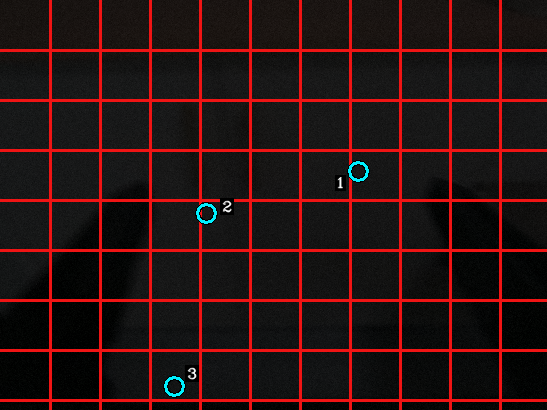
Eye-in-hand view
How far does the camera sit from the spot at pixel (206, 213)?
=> Approximately 0.619 metres
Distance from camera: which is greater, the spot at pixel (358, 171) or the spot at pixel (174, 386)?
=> The spot at pixel (174, 386)
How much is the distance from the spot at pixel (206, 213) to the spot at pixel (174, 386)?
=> Approximately 0.511 metres
